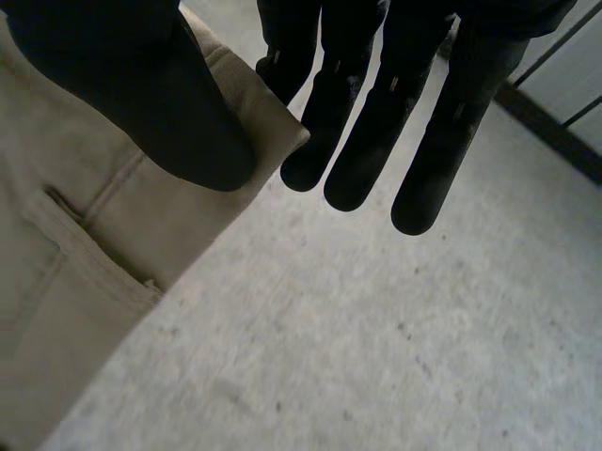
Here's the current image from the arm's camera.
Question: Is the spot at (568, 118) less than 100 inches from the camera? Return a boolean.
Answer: True

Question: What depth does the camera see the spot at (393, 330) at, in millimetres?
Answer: Around 646 millimetres.

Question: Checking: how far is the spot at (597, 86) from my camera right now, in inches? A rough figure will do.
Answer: Its depth is about 41 inches.

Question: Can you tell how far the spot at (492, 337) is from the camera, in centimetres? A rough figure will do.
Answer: Roughly 72 centimetres from the viewpoint.

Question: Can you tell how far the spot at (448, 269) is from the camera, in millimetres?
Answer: About 763 millimetres.

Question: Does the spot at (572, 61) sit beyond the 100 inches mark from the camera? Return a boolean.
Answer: False

